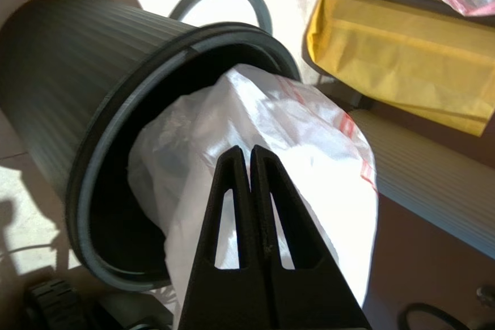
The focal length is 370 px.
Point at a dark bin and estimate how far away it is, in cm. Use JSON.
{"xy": [96, 61], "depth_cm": 28.0}
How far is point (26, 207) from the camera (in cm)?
54.8
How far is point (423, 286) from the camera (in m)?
0.986
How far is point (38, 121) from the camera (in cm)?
31.5
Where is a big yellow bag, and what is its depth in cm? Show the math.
Pixel: (431, 63)
Edges: (397, 106), (429, 12)
Size in pixels = √((429 − 397)² + (106 − 12)²) = 99 px
Actual size ≈ 17.7 cm
Distance from the camera = focal length × actual size / size in pixels = 370 × 17.7 / 99 = 66.2 cm
